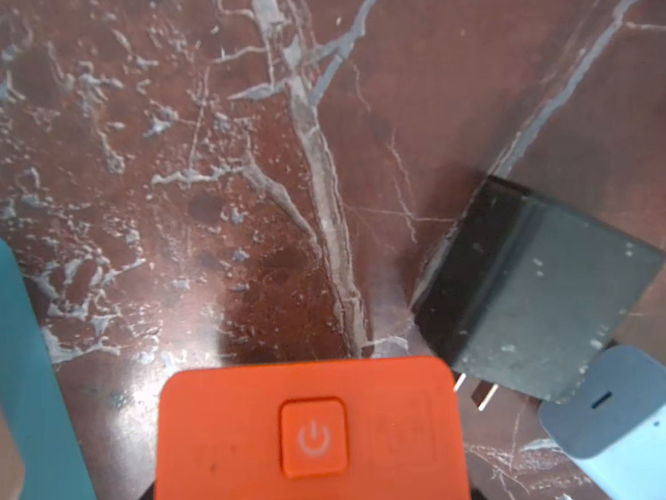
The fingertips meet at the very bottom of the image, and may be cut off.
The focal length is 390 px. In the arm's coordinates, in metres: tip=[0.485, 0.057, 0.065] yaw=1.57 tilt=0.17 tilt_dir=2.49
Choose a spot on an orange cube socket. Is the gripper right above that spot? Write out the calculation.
Orange cube socket: at (312, 466)
Going straight down, the gripper lands at: (299, 373)
Gap right in the picture ~ -0.002 m
Gap up in the picture ~ 0.023 m, after correcting for the viewing angle (in raw pixels, the point is below the landing spot)
Picture right, in the arm's axes = (cos(yaw), sin(yaw)) = (cos(1.57), sin(1.57)) = (0.001, 1.000)
Picture up, in the arm's axes = (-sin(yaw), cos(yaw)) = (-1.000, 0.001)
Move = gap right * picture right + gap up * picture up = -0.002 * (0.001, 1.000) + 0.023 * (-1.000, 0.001) = (-0.023, -0.002) m
New position = tip + move = (0.485, 0.057) + (-0.023, -0.002) = (0.462, 0.055) m
Distance to move = sqrt((-0.023)**2 + (-0.002)**2) = 0.023 m
Lined up (within 0.02 m)? 0.023 >= 0.02, so no
